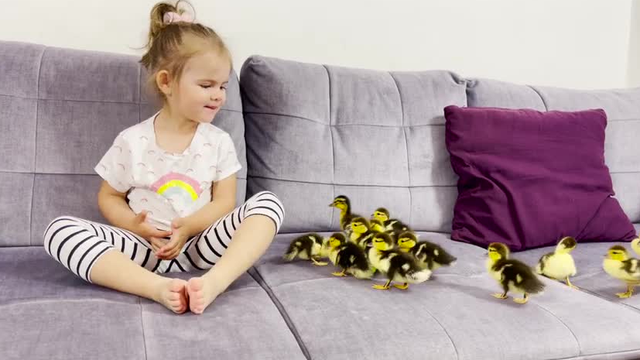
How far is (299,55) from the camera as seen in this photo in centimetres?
229

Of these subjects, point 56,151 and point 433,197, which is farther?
point 433,197

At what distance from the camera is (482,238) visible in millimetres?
1785

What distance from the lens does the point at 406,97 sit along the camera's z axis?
6.54 ft

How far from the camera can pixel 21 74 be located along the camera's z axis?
5.27ft

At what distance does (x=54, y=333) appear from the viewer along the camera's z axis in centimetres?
100

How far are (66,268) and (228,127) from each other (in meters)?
0.63

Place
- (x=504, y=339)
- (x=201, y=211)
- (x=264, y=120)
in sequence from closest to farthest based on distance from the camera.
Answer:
1. (x=504, y=339)
2. (x=201, y=211)
3. (x=264, y=120)

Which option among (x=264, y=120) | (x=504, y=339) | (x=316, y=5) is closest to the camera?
(x=504, y=339)

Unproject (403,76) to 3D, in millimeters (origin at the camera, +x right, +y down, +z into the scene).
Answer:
(300, -372, 2051)

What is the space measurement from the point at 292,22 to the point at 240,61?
0.86ft

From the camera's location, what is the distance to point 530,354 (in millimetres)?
1107

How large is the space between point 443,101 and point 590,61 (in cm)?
124

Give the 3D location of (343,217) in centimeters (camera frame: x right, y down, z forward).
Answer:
(7, 12, 175)

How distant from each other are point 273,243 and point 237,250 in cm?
38

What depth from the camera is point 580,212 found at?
184cm

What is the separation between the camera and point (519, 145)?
1.87 metres

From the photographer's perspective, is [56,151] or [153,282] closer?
[153,282]

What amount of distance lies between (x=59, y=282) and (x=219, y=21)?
1216 millimetres

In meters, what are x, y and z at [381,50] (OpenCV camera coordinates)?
(0.26, -0.55, 2.43)

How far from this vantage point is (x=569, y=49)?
2.76 meters

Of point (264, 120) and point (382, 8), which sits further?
point (382, 8)

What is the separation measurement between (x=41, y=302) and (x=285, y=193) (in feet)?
2.67
